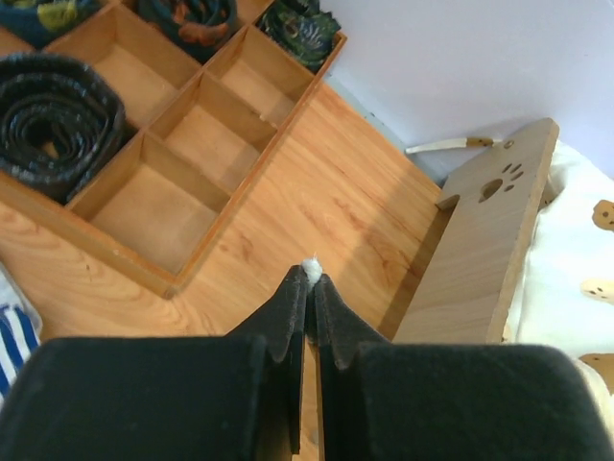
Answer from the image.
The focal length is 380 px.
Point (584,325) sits 0.265 metres from the camera.
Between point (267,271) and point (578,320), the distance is 0.249 metres.
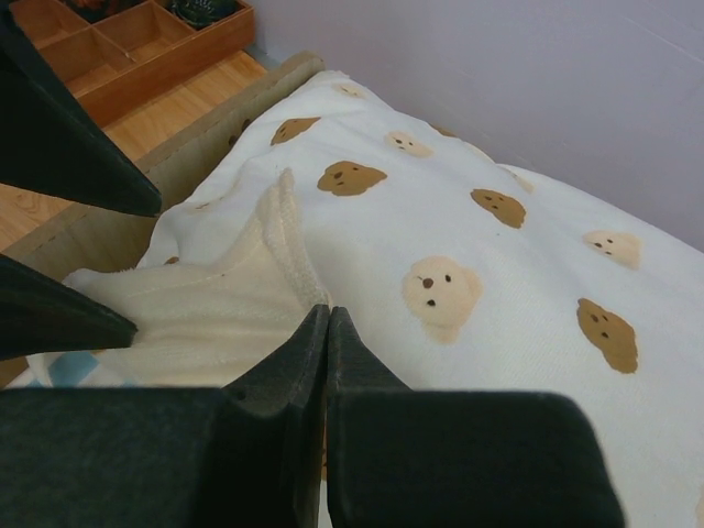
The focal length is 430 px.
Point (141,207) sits 0.189 metres from the camera.
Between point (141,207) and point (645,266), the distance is 0.270 metres.
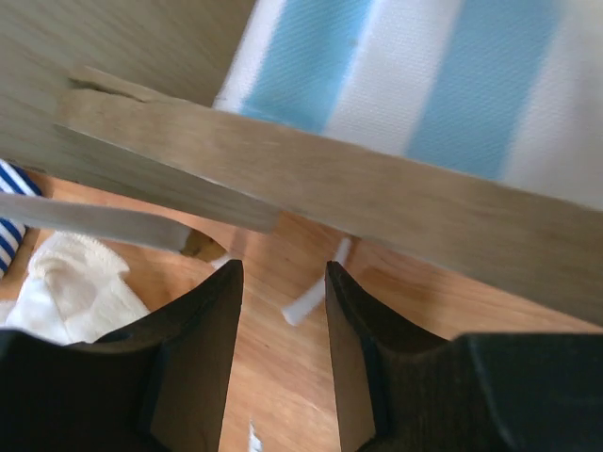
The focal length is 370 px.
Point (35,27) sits 0.087 metres from the camera.
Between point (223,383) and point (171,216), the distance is 0.134 metres.
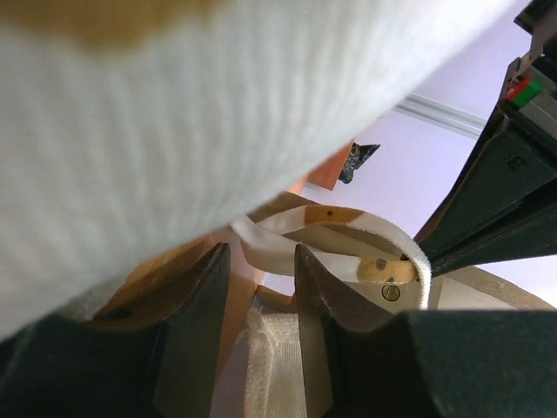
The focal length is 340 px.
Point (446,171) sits 0.649 metres from the camera.
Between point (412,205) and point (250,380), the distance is 0.538 metres.
